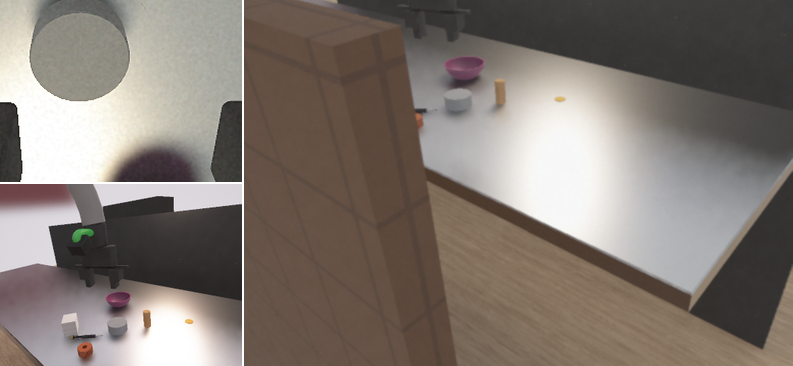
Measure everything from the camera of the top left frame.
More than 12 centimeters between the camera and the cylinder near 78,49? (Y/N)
Y
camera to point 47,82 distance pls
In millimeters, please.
240 millimeters
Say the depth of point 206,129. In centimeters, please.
29.5 centimeters
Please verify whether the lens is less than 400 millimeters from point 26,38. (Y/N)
Y
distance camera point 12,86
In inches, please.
10.5 inches
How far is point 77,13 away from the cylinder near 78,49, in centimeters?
1.9 centimeters
